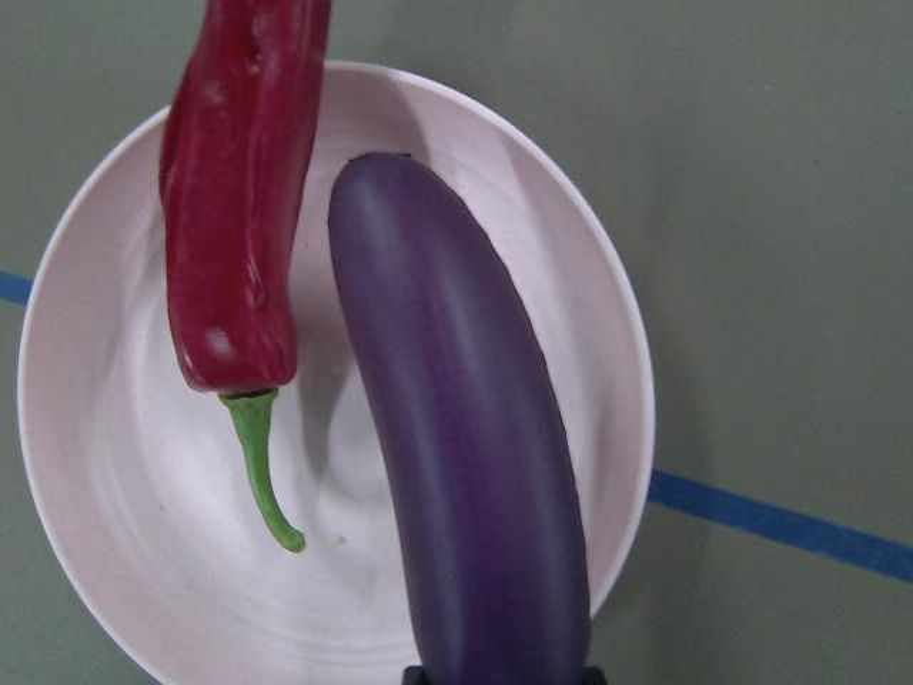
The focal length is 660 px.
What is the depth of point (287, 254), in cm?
19.2
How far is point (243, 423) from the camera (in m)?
0.201
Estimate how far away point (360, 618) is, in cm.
21.6
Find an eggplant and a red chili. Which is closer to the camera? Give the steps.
Eggplant: at (462, 471), depth: about 14.8 cm
Red chili: at (243, 186), depth: about 17.9 cm
Compare the depths: 14.8 < 17.9
Answer: eggplant
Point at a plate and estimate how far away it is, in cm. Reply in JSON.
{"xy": [129, 571], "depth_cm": 22.5}
